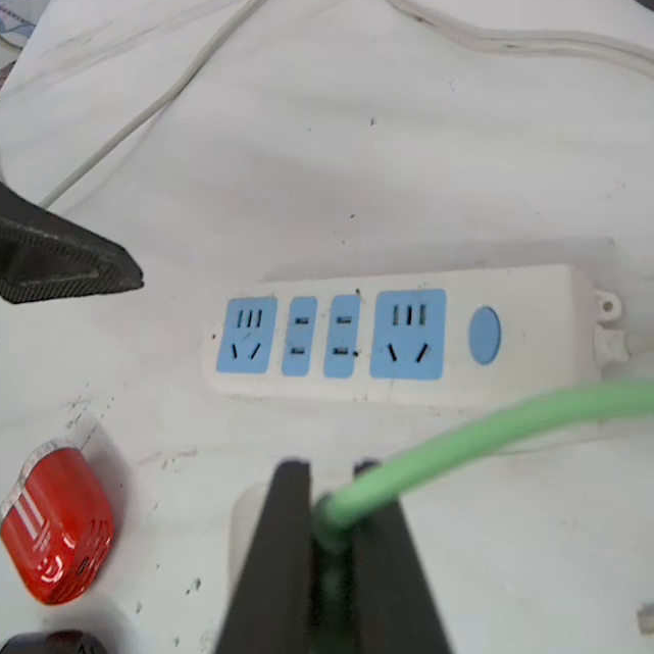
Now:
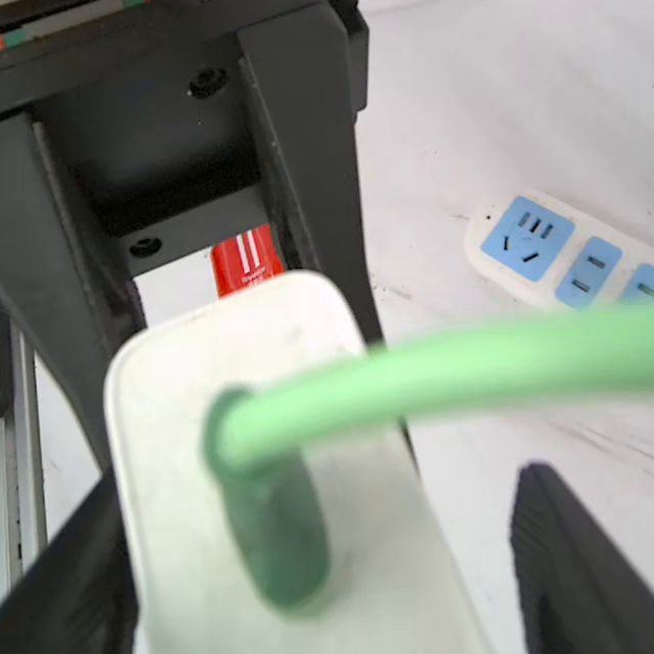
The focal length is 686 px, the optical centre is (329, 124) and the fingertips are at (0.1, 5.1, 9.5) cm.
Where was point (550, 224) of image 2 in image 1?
[259, 310]
